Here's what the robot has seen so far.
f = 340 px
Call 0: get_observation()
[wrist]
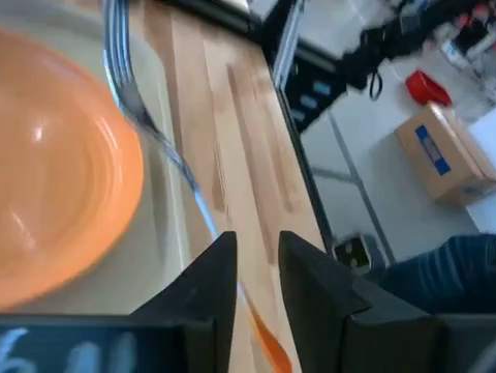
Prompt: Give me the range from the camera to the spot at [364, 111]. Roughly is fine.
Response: Looks like 2.85 m.

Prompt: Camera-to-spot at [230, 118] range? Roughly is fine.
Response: The camera is 0.46 m from the spot at [230, 118].

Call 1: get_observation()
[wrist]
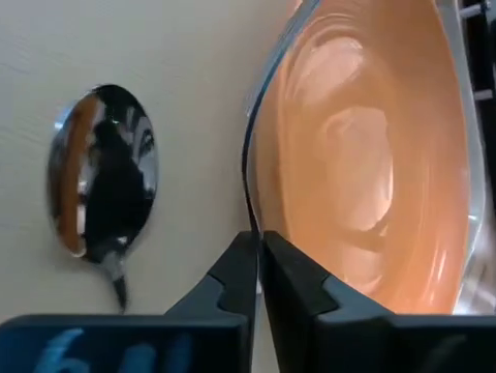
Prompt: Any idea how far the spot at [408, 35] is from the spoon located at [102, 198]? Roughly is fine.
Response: Straight line: 0.24 m.

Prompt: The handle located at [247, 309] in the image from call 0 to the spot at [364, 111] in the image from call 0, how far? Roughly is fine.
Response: Roughly 2.82 m in a straight line.

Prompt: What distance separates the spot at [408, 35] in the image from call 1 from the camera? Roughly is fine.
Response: The spot at [408, 35] in the image from call 1 sits about 0.24 m away.

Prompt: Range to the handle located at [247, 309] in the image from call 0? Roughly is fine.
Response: Depth: 0.31 m.

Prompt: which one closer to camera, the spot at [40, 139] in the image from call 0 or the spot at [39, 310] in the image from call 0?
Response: The spot at [39, 310] in the image from call 0 is in front.

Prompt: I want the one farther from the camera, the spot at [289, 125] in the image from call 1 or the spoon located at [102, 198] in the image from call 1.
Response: The spot at [289, 125] in the image from call 1 is further.

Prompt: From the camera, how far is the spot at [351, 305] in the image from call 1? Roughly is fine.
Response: 0.06 m or so.

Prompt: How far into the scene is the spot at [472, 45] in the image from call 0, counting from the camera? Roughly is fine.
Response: I'd say 4.35 m.

